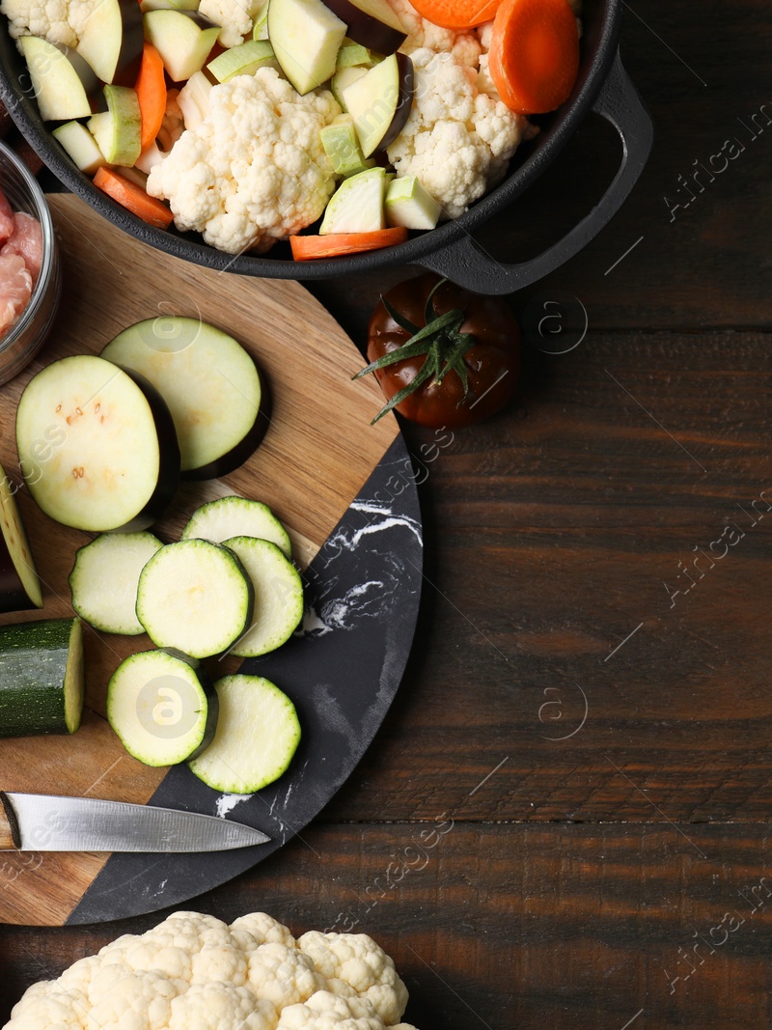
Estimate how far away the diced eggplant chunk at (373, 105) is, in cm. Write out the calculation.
Edges: (382, 61), (382, 151)
Actual size ≈ 3.0 cm
Size in the image = 151 - 61 = 90 px
Focal length ≈ 2990 px
Depth = focal length × actual size / size in the image = 2990 × 3.0 / 90 = 99.7 cm
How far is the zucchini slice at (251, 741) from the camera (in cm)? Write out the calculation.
Edges: (265, 678), (227, 793)
Actual size ≈ 4.3 cm
Size in the image = √((265 - 227)² + (793 - 678)²) = 121 px
Depth = focal length × actual size / size in the image = 2990 × 4.3 / 121 = 106.3 cm
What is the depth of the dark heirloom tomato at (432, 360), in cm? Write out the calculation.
Edges: (367, 349), (520, 349)
Actual size ≈ 5.5 cm
Size in the image = 520 - 367 = 153 px
Depth = focal length × actual size / size in the image = 2990 × 5.5 / 153 = 107.5 cm
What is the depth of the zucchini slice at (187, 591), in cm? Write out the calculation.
Edges: (195, 538), (195, 658)
Actual size ≈ 4.2 cm
Size in the image = 658 - 538 = 120 px
Depth = focal length × actual size / size in the image = 2990 × 4.2 / 120 = 104.7 cm
